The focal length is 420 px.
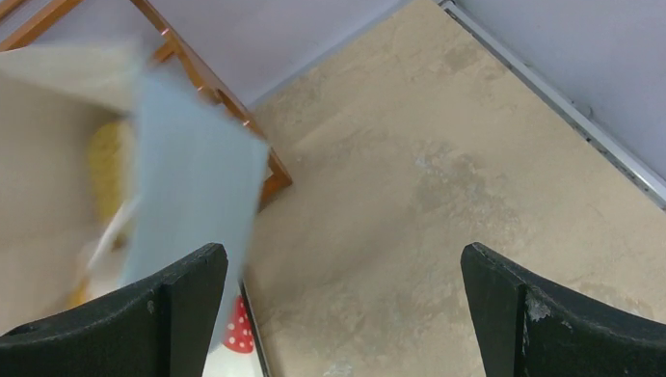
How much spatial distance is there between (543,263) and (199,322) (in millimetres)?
363

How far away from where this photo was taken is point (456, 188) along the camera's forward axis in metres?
0.464

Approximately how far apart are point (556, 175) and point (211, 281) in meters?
0.401

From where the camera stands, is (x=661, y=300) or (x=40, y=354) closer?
(x=40, y=354)

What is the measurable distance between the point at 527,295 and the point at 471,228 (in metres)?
0.356

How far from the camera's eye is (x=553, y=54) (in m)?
0.476

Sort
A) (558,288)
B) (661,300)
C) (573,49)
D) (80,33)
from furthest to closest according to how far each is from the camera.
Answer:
(80,33), (573,49), (661,300), (558,288)

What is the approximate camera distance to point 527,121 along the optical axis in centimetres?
46.8

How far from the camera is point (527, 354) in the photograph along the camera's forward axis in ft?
0.307

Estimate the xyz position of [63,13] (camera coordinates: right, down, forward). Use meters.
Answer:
(-0.246, -0.160, 0.391)

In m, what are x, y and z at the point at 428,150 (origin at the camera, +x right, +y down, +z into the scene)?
(0.115, -0.045, 0.501)

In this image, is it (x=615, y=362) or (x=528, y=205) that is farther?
(x=528, y=205)

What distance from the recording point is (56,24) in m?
0.486

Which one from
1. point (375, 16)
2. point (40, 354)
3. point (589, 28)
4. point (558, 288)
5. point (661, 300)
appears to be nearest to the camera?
point (40, 354)

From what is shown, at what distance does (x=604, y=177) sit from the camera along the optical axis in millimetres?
405

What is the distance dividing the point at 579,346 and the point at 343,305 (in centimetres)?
39.4

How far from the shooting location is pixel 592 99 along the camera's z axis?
1.485 feet

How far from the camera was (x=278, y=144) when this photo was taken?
607 millimetres

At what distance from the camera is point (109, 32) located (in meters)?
0.519

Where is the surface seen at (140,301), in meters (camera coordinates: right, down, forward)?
(-0.042, 0.025, 0.092)

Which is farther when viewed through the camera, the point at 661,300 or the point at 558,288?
the point at 661,300

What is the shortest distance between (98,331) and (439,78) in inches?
20.96

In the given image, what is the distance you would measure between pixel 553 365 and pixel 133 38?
584mm
